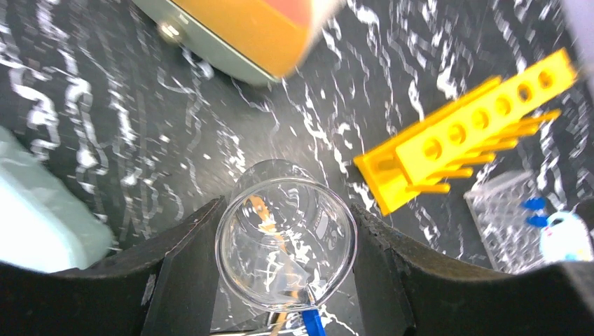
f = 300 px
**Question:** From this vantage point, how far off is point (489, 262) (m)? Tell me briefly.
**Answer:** Point (489, 262) lies at roughly 0.394 meters from the camera.

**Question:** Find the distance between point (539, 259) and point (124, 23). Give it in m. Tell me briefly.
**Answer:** Going straight from point (539, 259) to point (124, 23) covers 0.596 meters.

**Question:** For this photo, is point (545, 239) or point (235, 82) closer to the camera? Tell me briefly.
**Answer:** In the comparison between point (545, 239) and point (235, 82), the closer to the camera is point (235, 82).

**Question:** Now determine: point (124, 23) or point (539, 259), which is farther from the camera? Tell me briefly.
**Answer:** Out of point (124, 23) and point (539, 259), the one further from the camera is point (539, 259).

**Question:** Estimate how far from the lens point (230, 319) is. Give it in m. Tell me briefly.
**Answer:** From the viewpoint of this photo, point (230, 319) is 0.329 meters away.

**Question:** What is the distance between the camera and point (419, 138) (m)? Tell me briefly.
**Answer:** Seen from the camera, point (419, 138) lies at a depth of 0.285 meters.

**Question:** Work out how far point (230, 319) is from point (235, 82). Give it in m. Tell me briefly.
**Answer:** The distance of point (230, 319) from point (235, 82) is about 0.264 meters.

